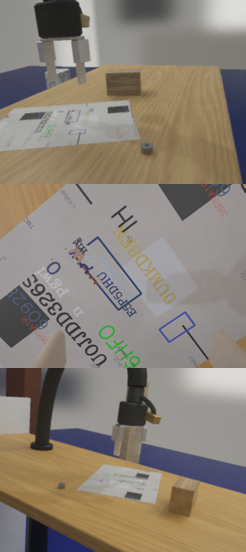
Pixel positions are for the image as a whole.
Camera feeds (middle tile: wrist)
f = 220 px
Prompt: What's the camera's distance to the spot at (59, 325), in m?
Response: Approximately 0.21 metres.

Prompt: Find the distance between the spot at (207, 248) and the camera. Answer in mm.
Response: Approximately 194 millimetres.

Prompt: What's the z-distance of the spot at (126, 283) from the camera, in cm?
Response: Approximately 20 centimetres.

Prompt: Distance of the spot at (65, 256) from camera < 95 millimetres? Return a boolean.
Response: False

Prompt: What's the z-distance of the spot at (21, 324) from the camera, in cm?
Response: Approximately 20 centimetres.

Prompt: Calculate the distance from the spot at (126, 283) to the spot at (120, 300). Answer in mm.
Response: Approximately 17 millimetres.

